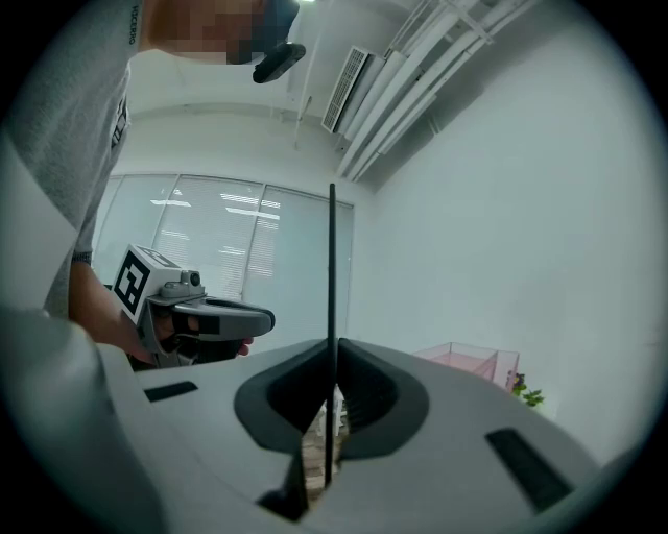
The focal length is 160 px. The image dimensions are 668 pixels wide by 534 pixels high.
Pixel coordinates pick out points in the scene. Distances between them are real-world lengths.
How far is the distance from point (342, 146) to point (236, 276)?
2117mm

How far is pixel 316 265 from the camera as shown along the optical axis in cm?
156.2

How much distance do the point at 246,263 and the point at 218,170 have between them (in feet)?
3.775

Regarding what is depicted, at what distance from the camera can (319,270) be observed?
5.132 feet

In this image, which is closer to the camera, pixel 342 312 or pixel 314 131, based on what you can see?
pixel 342 312

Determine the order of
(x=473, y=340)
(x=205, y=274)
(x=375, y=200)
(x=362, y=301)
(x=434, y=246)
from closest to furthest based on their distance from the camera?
(x=473, y=340), (x=434, y=246), (x=205, y=274), (x=362, y=301), (x=375, y=200)

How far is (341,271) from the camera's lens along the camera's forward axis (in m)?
1.644

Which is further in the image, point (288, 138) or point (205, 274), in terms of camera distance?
point (288, 138)

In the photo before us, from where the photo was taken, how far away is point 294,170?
5.431 ft

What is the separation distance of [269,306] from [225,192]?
1.257 meters

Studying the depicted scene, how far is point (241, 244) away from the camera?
135.9 centimetres

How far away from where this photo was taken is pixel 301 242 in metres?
1.550

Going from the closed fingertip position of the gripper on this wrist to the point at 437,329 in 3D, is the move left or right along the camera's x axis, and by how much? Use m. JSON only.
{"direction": "right", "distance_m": 0.677}

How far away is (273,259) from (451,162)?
1.704 m

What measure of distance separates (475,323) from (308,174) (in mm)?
2039

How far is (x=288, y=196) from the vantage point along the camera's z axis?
5.197ft

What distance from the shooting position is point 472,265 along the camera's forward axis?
2.448 feet

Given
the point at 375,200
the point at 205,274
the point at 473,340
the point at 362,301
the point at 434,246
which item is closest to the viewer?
the point at 473,340

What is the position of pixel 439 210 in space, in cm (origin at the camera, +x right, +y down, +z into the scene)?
(77.7, -40.0, 100.2)

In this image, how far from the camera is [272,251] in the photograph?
4.750ft

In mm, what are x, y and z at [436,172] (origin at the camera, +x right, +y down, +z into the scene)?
(825, -741, 1035)

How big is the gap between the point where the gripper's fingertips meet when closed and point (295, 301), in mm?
1414

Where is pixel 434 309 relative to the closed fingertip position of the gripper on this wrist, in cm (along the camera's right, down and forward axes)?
(68.1, 24.9, 82.8)

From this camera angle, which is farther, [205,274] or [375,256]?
[375,256]

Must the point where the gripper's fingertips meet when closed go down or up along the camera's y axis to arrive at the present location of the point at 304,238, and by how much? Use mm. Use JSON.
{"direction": "up", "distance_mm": 318}

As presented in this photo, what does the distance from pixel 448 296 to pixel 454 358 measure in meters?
0.442

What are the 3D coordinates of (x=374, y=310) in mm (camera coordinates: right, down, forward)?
(407, 471, 1554)
